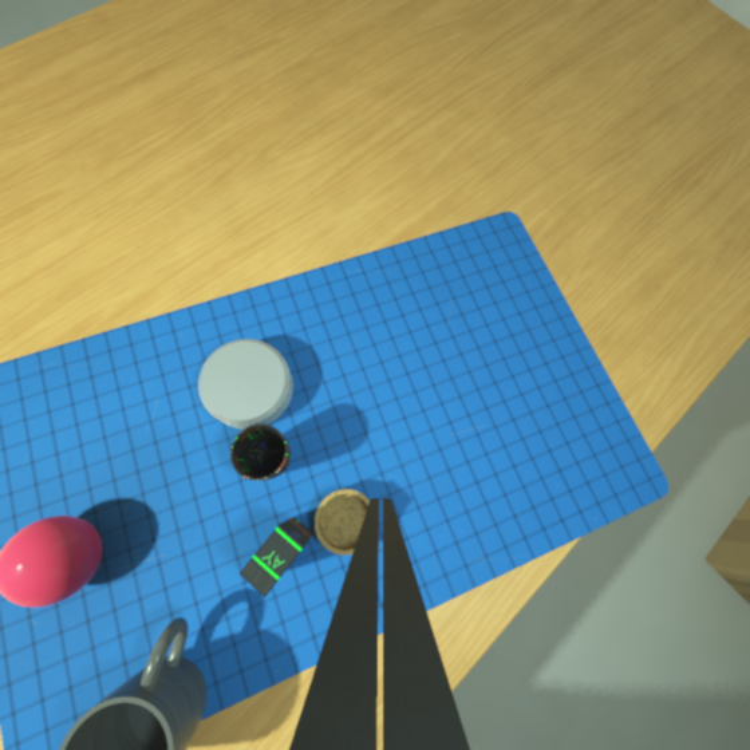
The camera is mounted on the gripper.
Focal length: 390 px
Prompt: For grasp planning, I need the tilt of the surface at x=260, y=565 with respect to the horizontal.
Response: Approx. 0 deg.

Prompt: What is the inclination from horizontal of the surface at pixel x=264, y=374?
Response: Approx. 0 deg.

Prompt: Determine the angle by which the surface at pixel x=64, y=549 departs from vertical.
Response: Approx. 42 deg.

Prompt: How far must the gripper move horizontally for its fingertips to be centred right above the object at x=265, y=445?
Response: Approx. 3 inches.

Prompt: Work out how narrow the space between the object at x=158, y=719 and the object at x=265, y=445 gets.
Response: Approx. 5 inches.

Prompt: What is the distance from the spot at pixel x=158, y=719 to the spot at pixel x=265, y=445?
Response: Approx. 8 inches.

